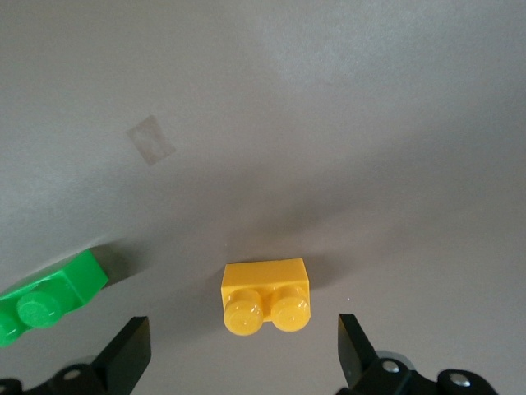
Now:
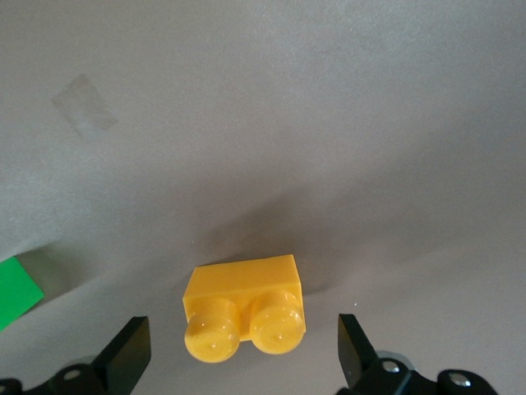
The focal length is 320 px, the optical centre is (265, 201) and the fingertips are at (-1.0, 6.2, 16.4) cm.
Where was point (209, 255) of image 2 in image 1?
[237, 254]
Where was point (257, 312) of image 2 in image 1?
[276, 301]
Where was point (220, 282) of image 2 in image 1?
[247, 277]
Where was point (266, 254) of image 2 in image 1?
[282, 256]
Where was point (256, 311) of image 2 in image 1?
[275, 300]
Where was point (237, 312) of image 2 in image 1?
[261, 299]
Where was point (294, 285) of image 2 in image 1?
[303, 282]
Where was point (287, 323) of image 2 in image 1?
[298, 309]
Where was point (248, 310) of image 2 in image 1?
[269, 299]
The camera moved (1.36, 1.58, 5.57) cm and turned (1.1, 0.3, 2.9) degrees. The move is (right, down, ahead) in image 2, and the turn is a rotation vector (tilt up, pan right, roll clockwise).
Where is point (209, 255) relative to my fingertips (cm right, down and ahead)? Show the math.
Match in image 1: (237, 254)
Lens distortion: small
Corrected for the turn = (237, 254) rotated by (-1.1, -0.3, -2.9) degrees = (238, 262)
Parallax in x = 238 − 209 = 29 px
Pixels from centre = 238 − 265 = -27 px
Depth = (focal length × move right − pixels from centre × move ahead) / parallax = (320 × 1.36 − (-27) × 5.57) / 29 = (435.2 − (-150.39)) / 29 = 585.59 / 29 = 20.2 cm
Right of the camera = (x − centre x) × depth / focal length = (209 − 265) × 20.2 / 320 = -3.5 cm
Down from the camera = (y − centre y) × depth / focal length = (255 − 201) × 20.2 / 320 = 3.4 cm
From the fingertips = (right, down, depth) − fingertips = (-3.5, 3.4, 20.2) − (-1.0, 6.2, 16.4) = (-2.5, -2.8, 3.8) cm
Between the fingers? no
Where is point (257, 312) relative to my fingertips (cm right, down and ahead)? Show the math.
Match in image 1: (276, 301)
Lens distortion: small
Corrected for the turn = (276, 301) rotated by (-1.1, -0.3, -2.9) degrees = (280, 307)
Parallax in x = 280 − 257 = 23 px
Pixels from centre = 280 − 265 = 15 px
Depth = (focal length × move right − pixels from centre × move ahead) / parallax = (320 × 1.36 − 15 × 5.57) / 23 = (435.2 − 83.55) / 23 = 351.65 / 23 = 15.3 cm
Right of the camera = (x − centre x) × depth / focal length = (257 − 265) × 15.3 / 320 = -0.4 cm
Down from the camera = (y − centre y) × depth / focal length = (312 − 201) × 15.3 / 320 = 5.3 cm
From the fingertips = (right, down, depth) − fingertips = (-0.4, 5.3, 15.3) − (-1.0, 6.2, 16.4) = (0.6, -0.9, -1.1) cm
Between the fingers? yes
